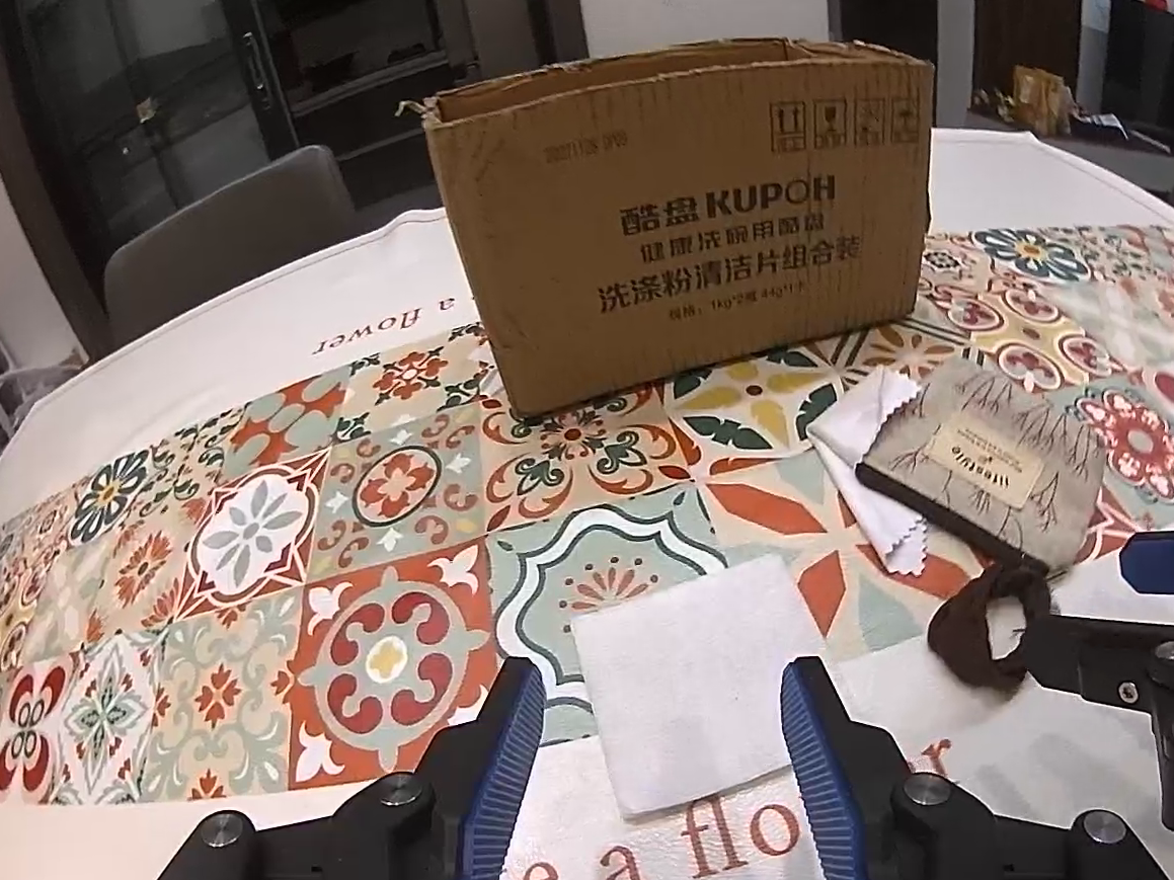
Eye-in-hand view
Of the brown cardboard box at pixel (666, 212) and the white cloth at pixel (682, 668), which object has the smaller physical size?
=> white cloth
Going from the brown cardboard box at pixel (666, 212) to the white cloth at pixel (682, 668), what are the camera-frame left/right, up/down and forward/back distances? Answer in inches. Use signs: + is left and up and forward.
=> (-0.2, -7.1, -1.5)
